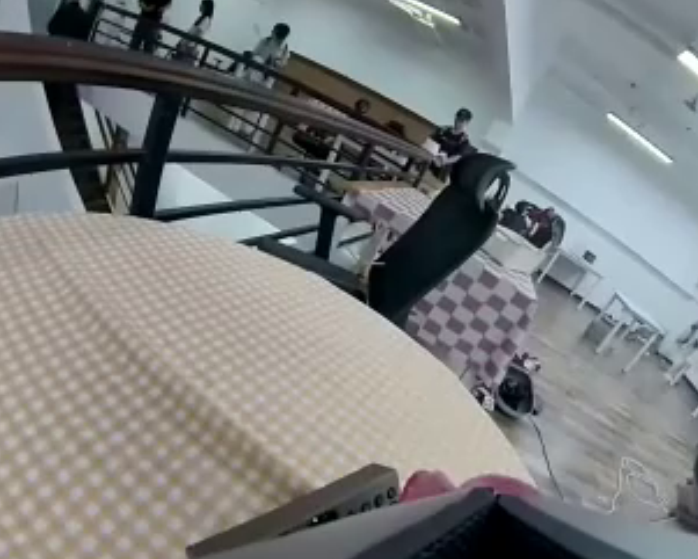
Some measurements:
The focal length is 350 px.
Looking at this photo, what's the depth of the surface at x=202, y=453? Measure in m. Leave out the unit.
0.334
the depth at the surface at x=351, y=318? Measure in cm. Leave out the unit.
63.4
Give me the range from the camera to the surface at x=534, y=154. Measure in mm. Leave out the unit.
5700
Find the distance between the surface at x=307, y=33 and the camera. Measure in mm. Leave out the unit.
6520
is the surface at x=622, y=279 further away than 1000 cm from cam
no
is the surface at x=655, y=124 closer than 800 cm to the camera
yes
